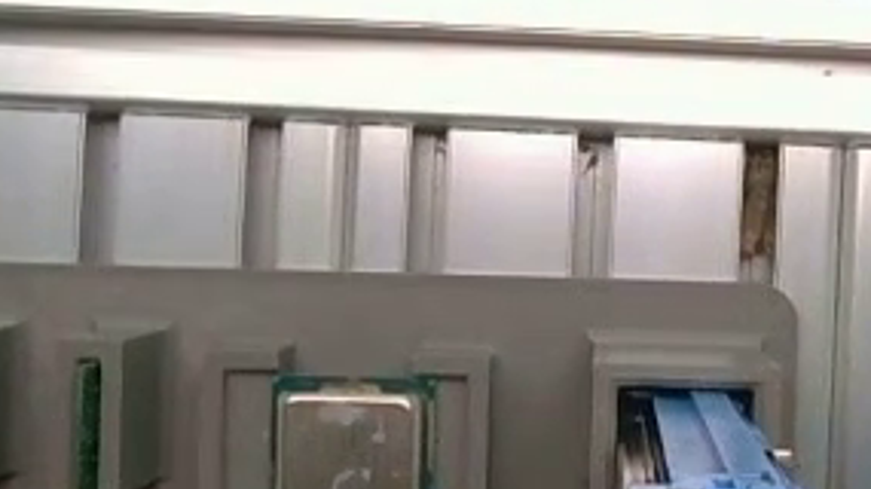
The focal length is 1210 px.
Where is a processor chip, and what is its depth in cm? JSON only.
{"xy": [352, 481], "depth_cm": 26.9}
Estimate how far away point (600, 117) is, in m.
0.291
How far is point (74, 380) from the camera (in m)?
0.260
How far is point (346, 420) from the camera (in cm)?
26.9
